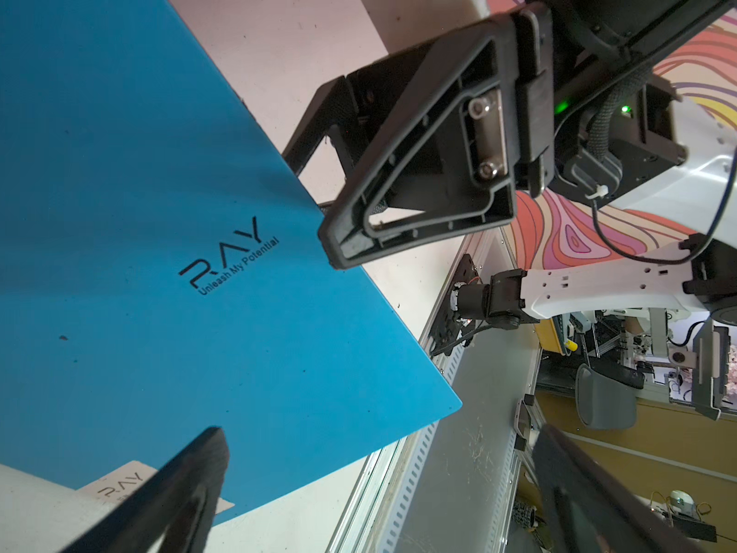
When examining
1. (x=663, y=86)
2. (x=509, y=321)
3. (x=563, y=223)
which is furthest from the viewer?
(x=563, y=223)

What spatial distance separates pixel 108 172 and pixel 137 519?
10.1 cm

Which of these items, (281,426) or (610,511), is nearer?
(610,511)

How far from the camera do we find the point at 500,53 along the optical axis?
0.309ft

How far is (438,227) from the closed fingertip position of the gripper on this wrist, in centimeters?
7.3

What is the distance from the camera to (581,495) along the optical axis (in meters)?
0.073

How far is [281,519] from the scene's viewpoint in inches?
12.71

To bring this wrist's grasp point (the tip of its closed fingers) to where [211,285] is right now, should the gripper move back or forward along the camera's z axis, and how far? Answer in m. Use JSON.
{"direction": "forward", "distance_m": 0.035}

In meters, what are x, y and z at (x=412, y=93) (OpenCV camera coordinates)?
(0.014, -0.054, 0.097)

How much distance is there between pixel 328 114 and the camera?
0.143m

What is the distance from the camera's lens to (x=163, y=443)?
0.177 meters

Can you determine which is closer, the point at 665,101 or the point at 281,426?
the point at 281,426

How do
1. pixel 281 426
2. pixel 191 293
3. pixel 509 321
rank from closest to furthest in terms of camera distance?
pixel 191 293, pixel 281 426, pixel 509 321

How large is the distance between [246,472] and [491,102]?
22.7 cm

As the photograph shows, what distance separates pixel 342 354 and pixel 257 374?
0.144 ft

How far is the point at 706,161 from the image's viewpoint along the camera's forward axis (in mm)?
202

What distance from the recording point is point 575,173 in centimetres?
18.8

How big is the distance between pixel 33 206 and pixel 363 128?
5.21 inches

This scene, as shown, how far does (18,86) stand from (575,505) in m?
0.192

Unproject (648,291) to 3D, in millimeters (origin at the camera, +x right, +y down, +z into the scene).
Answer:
(314, 15, 337)

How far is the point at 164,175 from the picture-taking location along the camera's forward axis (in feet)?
0.364

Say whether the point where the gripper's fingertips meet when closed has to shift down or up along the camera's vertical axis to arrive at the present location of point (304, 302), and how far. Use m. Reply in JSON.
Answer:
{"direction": "up", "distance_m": 0.039}

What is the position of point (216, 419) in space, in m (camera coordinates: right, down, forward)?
(-0.082, 0.072, 0.171)

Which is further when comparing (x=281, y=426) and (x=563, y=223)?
(x=563, y=223)

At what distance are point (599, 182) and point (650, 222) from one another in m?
0.612

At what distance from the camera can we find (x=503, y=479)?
728 mm

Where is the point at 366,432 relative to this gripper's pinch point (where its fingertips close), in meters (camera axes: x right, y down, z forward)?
(-0.002, 0.040, 0.097)
